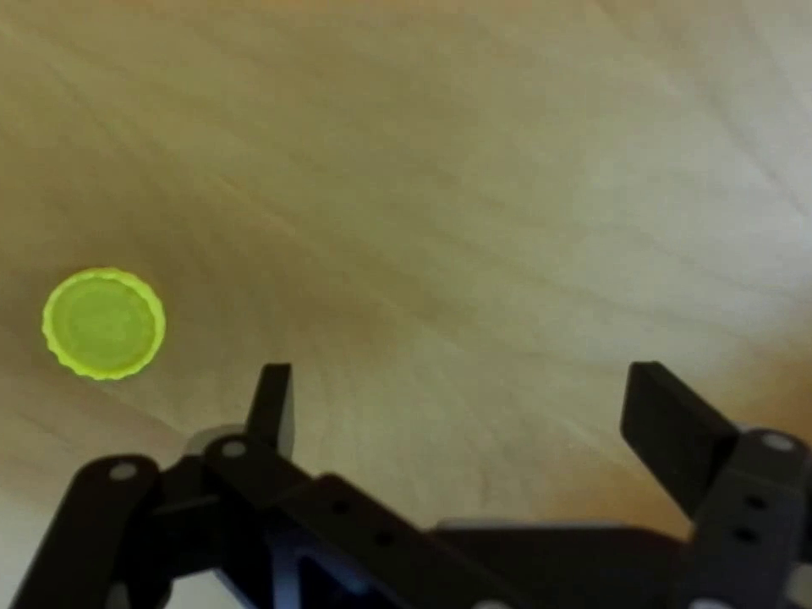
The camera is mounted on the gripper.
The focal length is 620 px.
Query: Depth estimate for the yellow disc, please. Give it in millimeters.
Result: Approximately 173 mm.
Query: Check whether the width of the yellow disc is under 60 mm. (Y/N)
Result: Y.
